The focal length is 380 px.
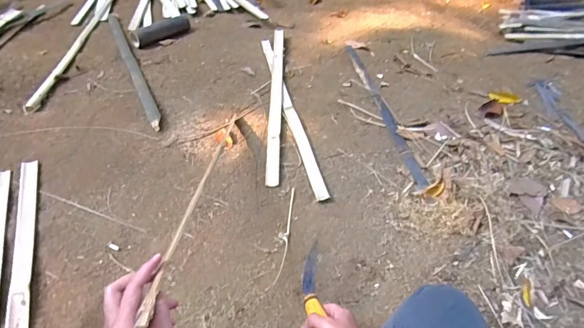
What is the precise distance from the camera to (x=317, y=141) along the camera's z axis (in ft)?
3.804

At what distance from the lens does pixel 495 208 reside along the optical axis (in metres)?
0.936

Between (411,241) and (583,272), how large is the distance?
0.412 meters

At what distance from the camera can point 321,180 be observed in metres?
1.034

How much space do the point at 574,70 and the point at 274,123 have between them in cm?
137.0

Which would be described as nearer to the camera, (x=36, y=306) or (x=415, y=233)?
(x=36, y=306)

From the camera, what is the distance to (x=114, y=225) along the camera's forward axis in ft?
3.002

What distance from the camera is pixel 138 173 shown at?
3.385 ft

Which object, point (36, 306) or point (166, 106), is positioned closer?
point (36, 306)

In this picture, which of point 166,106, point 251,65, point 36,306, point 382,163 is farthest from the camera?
point 251,65

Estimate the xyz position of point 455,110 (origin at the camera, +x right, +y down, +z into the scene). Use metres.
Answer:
(0.568, -0.186, 1.323)

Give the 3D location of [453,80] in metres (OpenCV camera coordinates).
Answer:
(0.631, -0.328, 1.482)

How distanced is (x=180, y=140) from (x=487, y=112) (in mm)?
1027

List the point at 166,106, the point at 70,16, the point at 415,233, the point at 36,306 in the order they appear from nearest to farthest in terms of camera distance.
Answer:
the point at 36,306, the point at 415,233, the point at 166,106, the point at 70,16

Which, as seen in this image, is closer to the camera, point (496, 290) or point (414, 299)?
point (414, 299)

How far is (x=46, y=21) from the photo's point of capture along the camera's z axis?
5.492 ft

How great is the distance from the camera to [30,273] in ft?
2.657

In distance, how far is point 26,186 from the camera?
0.974 meters

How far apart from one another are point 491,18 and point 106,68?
1963 mm

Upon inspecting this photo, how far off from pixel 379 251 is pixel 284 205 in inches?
10.13

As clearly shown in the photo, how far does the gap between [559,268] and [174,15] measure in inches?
68.28

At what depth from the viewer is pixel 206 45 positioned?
1616mm

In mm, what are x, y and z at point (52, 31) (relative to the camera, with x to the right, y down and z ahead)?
(-1015, -560, 1584)
